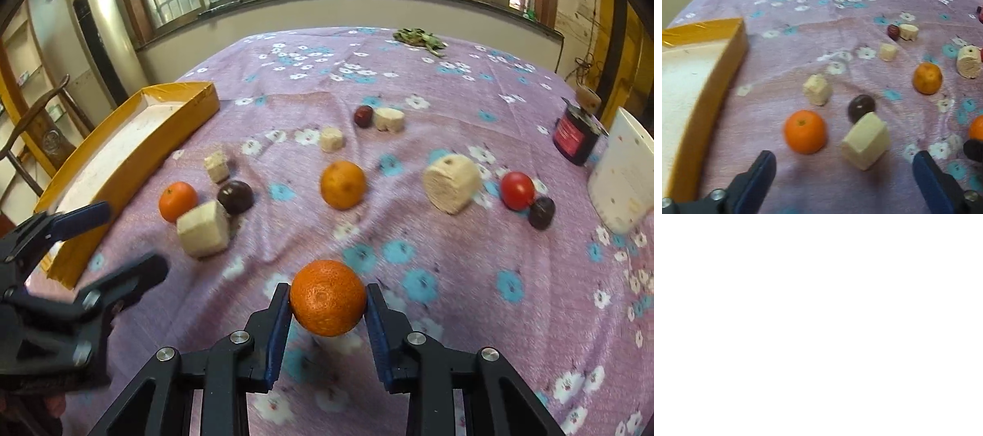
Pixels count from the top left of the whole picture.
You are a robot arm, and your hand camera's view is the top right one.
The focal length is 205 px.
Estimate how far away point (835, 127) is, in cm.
17.8
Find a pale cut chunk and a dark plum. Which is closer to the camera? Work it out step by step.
Pale cut chunk: at (865, 140), depth ~ 14.0 cm
Dark plum: at (862, 105), depth ~ 17.0 cm
Comparison: 14.0 < 17.0
Closer to the camera: pale cut chunk
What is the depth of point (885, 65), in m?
0.232
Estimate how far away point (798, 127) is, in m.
0.148
